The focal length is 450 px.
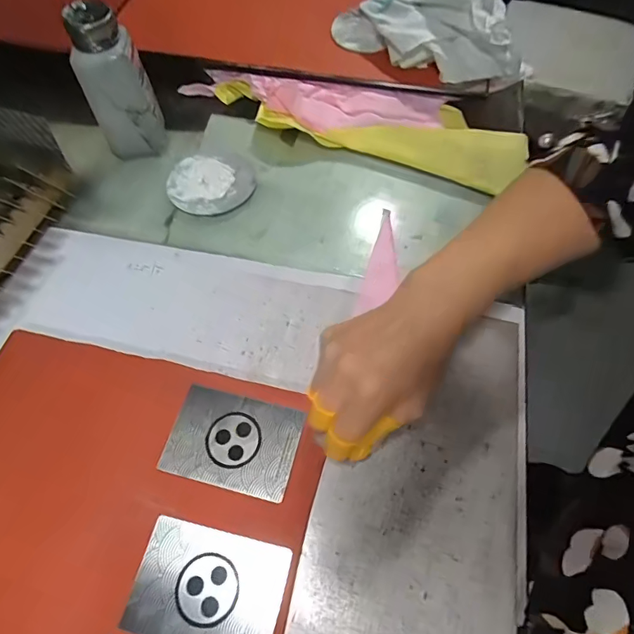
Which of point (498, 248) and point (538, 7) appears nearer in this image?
point (498, 248)

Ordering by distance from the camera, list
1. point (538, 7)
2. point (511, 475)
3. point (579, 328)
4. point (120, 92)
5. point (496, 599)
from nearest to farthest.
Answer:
point (496, 599), point (511, 475), point (120, 92), point (579, 328), point (538, 7)

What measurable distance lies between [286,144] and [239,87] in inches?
3.70

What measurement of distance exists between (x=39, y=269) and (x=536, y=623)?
43.3cm

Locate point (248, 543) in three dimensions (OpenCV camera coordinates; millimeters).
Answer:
(-42, 140, 281)

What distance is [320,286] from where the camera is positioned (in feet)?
1.247

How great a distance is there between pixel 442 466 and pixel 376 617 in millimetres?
100

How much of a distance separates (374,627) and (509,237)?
0.252 meters

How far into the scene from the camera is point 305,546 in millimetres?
285

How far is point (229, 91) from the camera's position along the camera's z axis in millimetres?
504

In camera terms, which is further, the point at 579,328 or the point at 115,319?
the point at 579,328

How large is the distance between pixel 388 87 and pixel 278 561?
45.2 centimetres

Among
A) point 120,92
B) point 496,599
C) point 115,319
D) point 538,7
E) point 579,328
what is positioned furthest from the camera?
point 538,7

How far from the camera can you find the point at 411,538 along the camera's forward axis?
0.944ft

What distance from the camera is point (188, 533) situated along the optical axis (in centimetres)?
28.4

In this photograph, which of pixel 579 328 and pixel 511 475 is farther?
pixel 579 328

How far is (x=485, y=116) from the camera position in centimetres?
48.5

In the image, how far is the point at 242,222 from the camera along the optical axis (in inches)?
16.82

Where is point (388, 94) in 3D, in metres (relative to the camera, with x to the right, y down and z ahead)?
(0.076, -0.235, 0.480)

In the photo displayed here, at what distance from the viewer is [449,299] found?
0.937ft

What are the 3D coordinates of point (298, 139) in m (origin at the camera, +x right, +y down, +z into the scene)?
(-0.019, -0.184, 0.471)

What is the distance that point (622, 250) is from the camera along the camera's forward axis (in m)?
0.299

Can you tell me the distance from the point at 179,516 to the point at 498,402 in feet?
0.761
